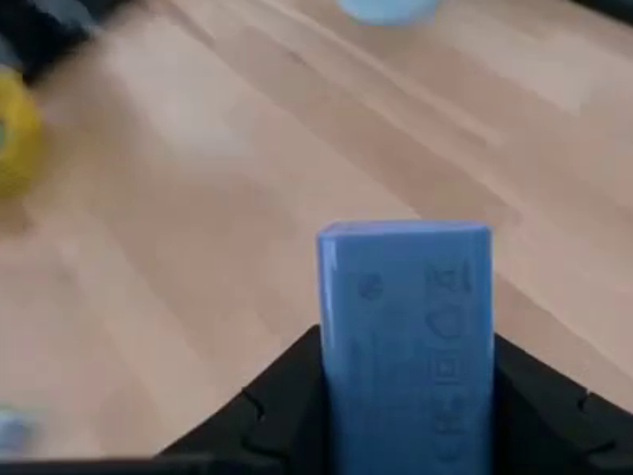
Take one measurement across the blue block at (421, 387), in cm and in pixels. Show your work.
Actual span ≈ 2.5 cm
Edges: (328, 390), (491, 386)
Span in the image = √((491 - 328)² + (390 - 386)²) = 163 px
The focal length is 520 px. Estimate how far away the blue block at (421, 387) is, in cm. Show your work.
Depth = focal length · actual span / span in the image = 520 · 2.5 / 163 = 8.0 cm
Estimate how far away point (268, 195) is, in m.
0.432
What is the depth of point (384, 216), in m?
0.396
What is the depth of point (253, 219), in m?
0.423
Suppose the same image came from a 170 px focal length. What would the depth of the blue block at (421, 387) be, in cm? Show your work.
Depth = focal length · actual span / span in the image = 170 · 2.5 / 163 = 2.6 cm
